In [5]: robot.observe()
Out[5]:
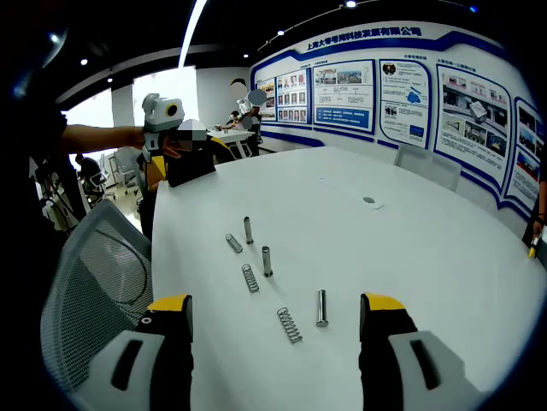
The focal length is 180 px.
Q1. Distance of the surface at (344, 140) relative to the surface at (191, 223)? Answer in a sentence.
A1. I'd say 261.2 cm.

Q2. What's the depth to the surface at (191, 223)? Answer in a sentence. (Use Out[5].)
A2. That's 43.3 cm.

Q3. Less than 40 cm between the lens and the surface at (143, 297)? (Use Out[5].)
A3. yes

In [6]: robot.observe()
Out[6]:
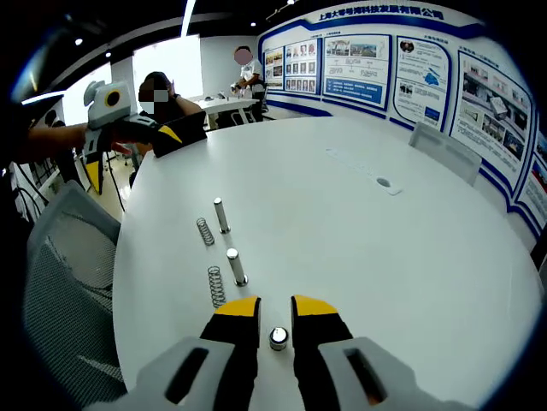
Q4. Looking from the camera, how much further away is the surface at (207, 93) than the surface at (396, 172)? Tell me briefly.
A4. Roughly 310.2 cm farther from the camera.

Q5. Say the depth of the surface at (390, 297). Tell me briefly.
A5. Looks like 18.1 cm.

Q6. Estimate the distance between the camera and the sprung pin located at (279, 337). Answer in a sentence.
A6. The sprung pin located at (279, 337) sits about 12.2 cm away.

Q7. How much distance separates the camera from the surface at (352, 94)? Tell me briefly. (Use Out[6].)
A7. Depth: 196.8 cm.

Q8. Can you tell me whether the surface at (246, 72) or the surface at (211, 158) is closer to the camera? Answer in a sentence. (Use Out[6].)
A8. It looks like the surface at (211, 158) is nearer.

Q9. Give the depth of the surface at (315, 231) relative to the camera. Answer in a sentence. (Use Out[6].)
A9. It's about 27.4 cm away.

